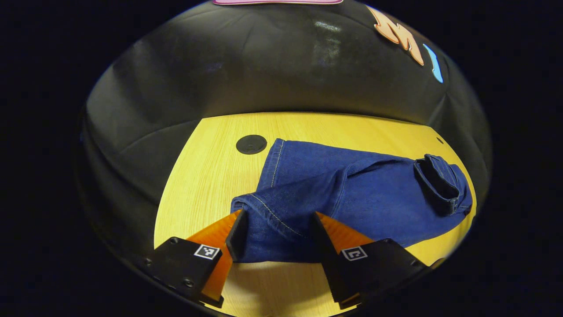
Query: Is pixel x=334, y=164 more in the foreground than pixel x=365, y=106?
Options: Yes | No
Result: Yes
Query: Is pixel x=387, y=139 at less than 60 cm from the camera?
Options: No | Yes
Result: Yes
Query: Measure the straight-line distance from pixel x=334, y=164 to pixel x=293, y=121.
Options: 15.2 cm | 31.2 cm
Result: 15.2 cm
Query: Tell me the distance from the viewpoint to pixel x=358, y=106.
Options: 56.4 cm | 33.1 cm
Result: 33.1 cm
Query: Taking 70 cm as the threshold, is pixel x=317, y=92 beyond it from the camera?
Options: No | Yes
Result: No
Query: In this picture, how far from the camera is pixel x=390, y=108?
Options: 71.4 cm | 33.4 cm
Result: 33.4 cm
